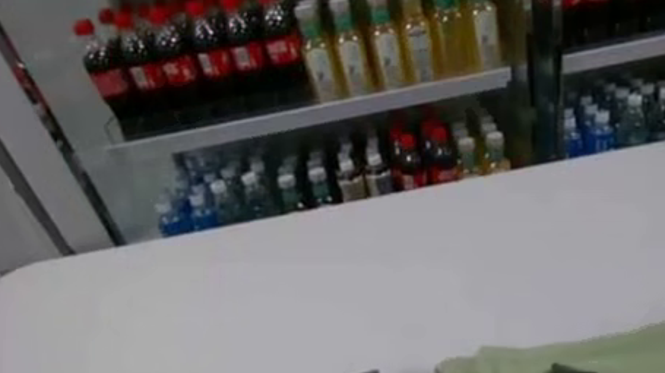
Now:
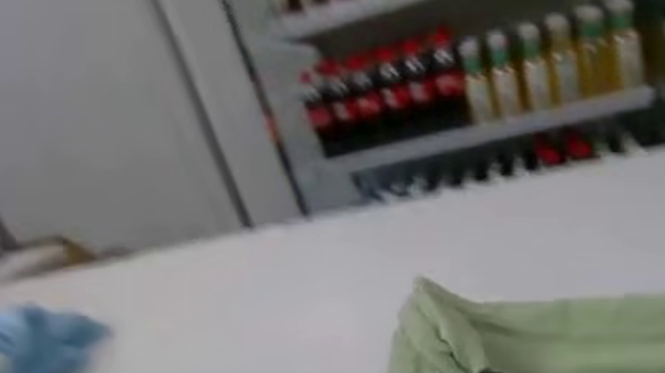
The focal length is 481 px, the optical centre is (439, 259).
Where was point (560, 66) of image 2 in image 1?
[412, 38]
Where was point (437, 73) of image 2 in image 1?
[267, 37]
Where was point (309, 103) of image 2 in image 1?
[93, 63]
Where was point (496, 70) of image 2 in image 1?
[339, 38]
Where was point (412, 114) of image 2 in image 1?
[238, 86]
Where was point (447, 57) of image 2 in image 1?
[280, 19]
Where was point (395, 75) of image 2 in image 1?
[212, 35]
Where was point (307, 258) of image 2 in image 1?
[23, 340]
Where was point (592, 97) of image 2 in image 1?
[449, 76]
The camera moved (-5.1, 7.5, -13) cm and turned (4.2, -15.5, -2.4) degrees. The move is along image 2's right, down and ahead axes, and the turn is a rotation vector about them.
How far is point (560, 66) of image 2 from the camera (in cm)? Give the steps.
In image 1: (412, 38)
Lens distortion: small
Without the rotation = (412, 38) rotated by (-4.2, 15.5, 2.4) degrees = (551, 77)
Parallax in y = 77 - 66 = 11 px
Pixels from centre = 77 - 259 = -182 px
Depth = (focal length * move down - pixels from centre * move ahead) / parallax = (481 * 7.5 - (-182) * (-13)) / 11 = (3607.5 - 2366) / 11 = 1241.5 / 11 = 112.9 cm
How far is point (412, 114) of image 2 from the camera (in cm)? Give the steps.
In image 1: (238, 86)
Lens distortion: small
Without the rotation = (238, 86) rotated by (-4.2, 15.5, 2.4) degrees = (387, 130)
Parallax in x = 387 - 412 = -25 px
Pixels from centre = 387 - 439 = -52 px
Depth = (focal length * move right - pixels from centre * move ahead) / parallax = (481 * (-5.1) - (-52) * (-13)) / (-25) = (-2453.1 - 676) / (-25) = -3129.1 / (-25) = 125.2 cm
